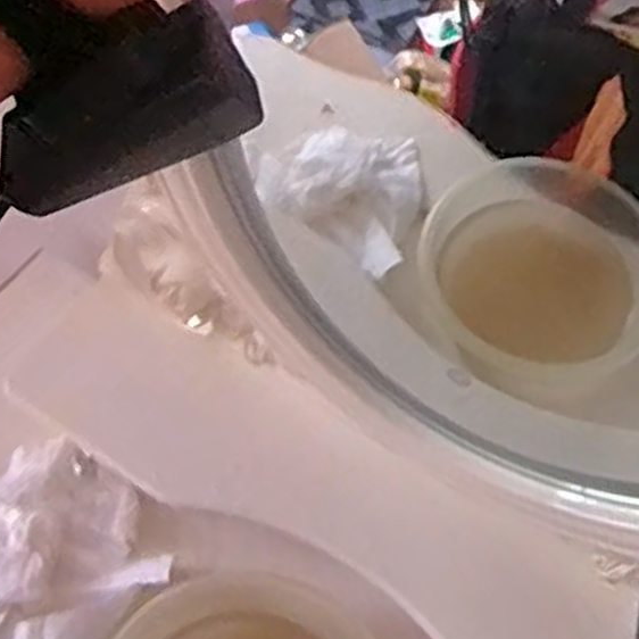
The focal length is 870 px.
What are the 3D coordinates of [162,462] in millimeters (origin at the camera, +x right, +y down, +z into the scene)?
(-146, 132, 806)

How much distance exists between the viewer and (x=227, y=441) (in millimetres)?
797

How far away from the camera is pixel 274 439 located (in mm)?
785

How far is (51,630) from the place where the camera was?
759 millimetres

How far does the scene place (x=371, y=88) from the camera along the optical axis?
1.12 metres

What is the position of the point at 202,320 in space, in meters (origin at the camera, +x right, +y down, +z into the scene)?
(-0.103, 0.001, 0.772)

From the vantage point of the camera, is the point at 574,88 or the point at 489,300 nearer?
the point at 489,300

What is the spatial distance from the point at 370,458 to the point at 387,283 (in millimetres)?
236

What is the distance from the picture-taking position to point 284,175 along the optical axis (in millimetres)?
997

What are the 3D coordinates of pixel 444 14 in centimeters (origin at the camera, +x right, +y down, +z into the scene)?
(29.1, -71.4, 205.8)

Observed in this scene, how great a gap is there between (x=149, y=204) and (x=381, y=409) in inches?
10.03

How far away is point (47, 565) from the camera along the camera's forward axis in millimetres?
818

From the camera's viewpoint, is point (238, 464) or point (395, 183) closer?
point (238, 464)

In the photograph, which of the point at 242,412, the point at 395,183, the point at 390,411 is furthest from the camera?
the point at 395,183

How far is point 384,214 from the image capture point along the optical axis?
3.209 ft

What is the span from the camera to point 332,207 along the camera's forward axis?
0.98 meters

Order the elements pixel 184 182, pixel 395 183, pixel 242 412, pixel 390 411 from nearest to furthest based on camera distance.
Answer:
pixel 184 182 < pixel 390 411 < pixel 242 412 < pixel 395 183

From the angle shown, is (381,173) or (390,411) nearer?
(390,411)

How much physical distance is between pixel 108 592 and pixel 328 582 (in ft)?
0.65

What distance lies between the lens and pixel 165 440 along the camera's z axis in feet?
2.66

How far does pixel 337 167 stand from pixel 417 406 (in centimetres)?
36.8

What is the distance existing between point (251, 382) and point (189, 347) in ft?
0.23

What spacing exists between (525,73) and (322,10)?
106.8 centimetres
